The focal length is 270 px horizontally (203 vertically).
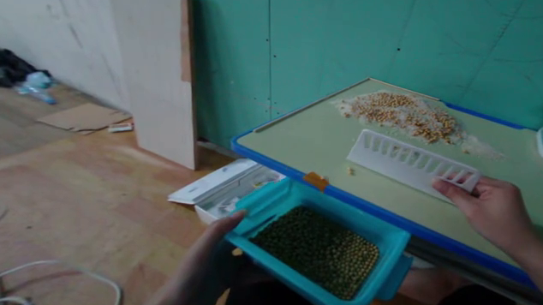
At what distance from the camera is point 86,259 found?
121.3 cm

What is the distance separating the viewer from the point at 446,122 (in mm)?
450

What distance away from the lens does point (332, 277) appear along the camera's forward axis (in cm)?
36.6

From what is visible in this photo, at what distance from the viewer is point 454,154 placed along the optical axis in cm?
39.2

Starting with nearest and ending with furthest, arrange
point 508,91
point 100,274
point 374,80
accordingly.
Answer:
1. point 508,91
2. point 374,80
3. point 100,274

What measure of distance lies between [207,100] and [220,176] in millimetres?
442

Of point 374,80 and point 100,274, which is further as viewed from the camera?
point 100,274

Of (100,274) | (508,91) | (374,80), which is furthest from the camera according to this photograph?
(100,274)

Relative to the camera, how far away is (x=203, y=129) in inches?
61.71

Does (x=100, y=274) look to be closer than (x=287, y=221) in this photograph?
No

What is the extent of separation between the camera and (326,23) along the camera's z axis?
0.639 meters

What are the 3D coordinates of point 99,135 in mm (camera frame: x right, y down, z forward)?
(-807, -139, 1755)

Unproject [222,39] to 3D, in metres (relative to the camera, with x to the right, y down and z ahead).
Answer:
(-0.160, -0.512, 0.970)

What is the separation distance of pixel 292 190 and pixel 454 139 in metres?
0.314

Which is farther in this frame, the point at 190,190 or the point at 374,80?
the point at 190,190

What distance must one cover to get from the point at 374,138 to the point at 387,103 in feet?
0.951

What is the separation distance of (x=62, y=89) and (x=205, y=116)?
1.285 m

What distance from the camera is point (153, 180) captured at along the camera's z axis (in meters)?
1.445

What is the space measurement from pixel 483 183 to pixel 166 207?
1.248m

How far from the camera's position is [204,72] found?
1190 millimetres

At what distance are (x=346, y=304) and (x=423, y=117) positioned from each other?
40.5cm

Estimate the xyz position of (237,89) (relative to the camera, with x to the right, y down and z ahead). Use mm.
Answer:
(-120, -326, 1122)

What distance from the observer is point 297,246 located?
1.320 ft
